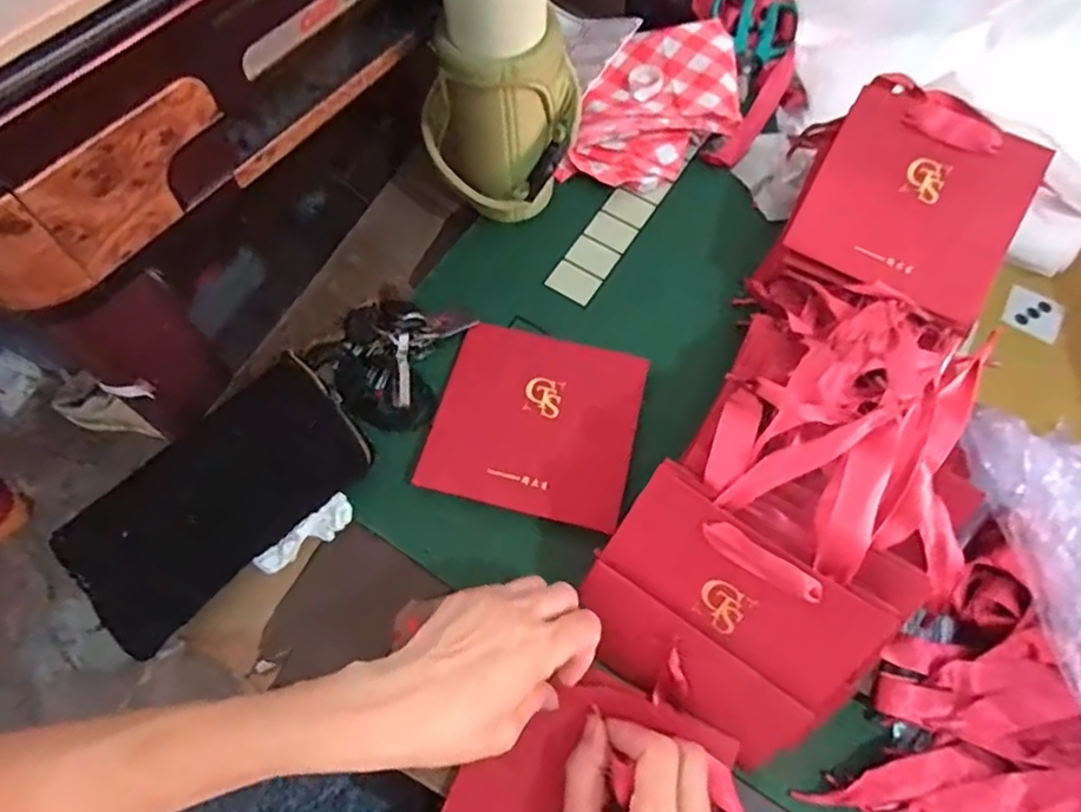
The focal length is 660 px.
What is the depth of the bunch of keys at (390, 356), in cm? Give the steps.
Edges: (303, 352), (432, 415)
Physical size ≈ 10.5 cm
Size in the image = √((432 - 303)² + (415 - 352)²) = 144 px
Distance = focal length × physical size / size in the image = 660 × 10.5 / 144 = 48.1 cm
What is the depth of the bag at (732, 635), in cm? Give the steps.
Edges: (619, 524), (855, 688)
Physical size ≈ 15.9 cm
Size in the image = √((855 - 619)² + (688 - 524)²) = 287 px
Distance = focal length × physical size / size in the image = 660 × 15.9 / 287 = 36.6 cm
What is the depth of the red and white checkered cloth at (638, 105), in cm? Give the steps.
Edges: (581, 104), (740, 105)
Physical size ≈ 14.3 cm
Size in the image = √((740 - 581)² + (105 - 104)²) = 159 px
Distance = focal length × physical size / size in the image = 660 × 14.3 / 159 = 59.4 cm
